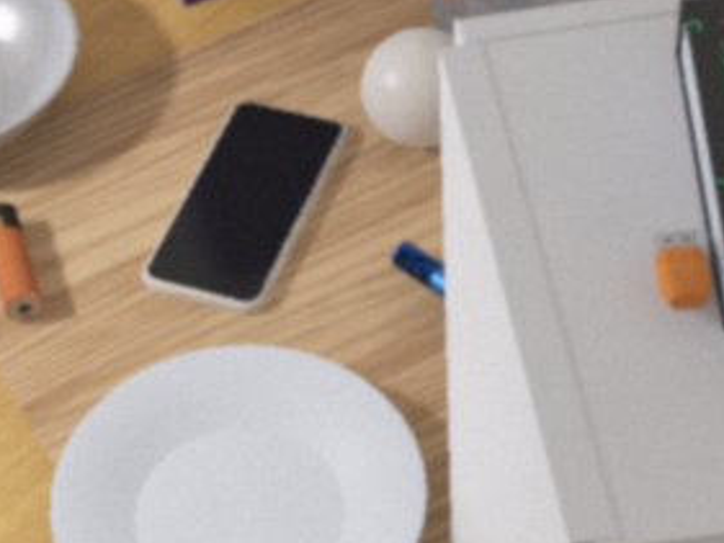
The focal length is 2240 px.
Operator: Depth reading at the phone at pixel [246, 207], in cm?
Robot: 120.9
Operator: How far off is the plug at pixel [681, 268] from whoever took this picture, in cm?
Robot: 73.5
Operator: distance camera the battery at pixel [11, 261]
Report lengths in cm.
Robot: 117.4
